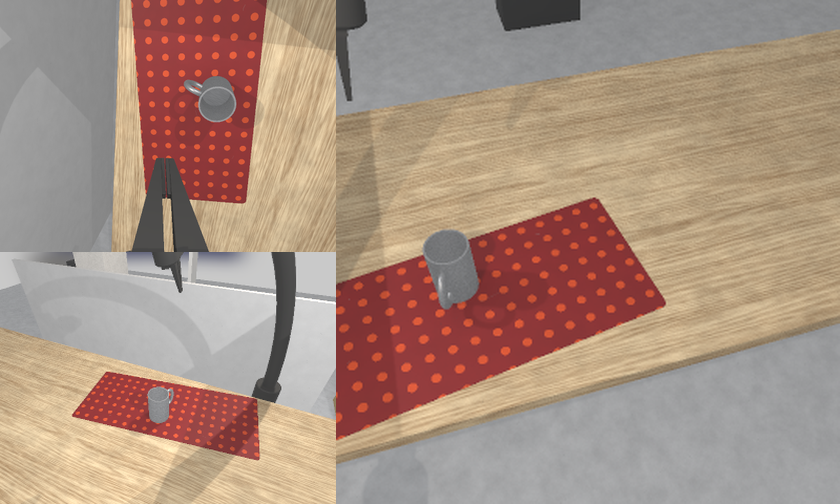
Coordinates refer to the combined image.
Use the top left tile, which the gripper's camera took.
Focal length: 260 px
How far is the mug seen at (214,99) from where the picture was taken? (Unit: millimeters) The distance from the camera to the mug seen at (214,99) is 555 millimeters.
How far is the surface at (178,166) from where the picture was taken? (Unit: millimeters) The distance from the camera to the surface at (178,166) is 632 millimeters.
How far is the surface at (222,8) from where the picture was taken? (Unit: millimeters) The distance from the camera to the surface at (222,8) is 495 millimeters.
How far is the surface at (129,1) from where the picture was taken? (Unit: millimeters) The distance from the camera to the surface at (129,1) is 514 millimeters.
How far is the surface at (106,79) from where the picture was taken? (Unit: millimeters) The distance from the camera to the surface at (106,79) is 1380 millimeters.
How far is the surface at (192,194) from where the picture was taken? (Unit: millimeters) The distance from the camera to the surface at (192,194) is 655 millimeters.
